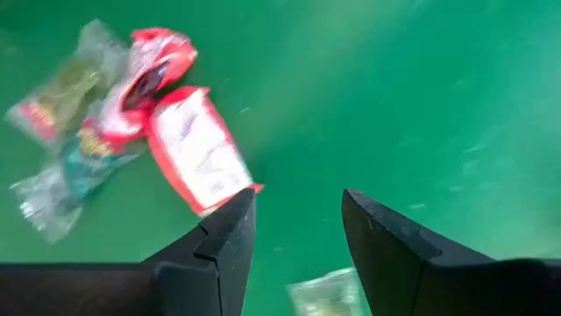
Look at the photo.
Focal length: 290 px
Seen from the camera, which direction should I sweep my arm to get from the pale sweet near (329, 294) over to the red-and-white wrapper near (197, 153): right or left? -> left
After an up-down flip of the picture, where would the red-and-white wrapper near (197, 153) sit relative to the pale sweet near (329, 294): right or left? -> left
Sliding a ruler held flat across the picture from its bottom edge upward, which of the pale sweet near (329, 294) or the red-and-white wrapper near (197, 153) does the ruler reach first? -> the pale sweet
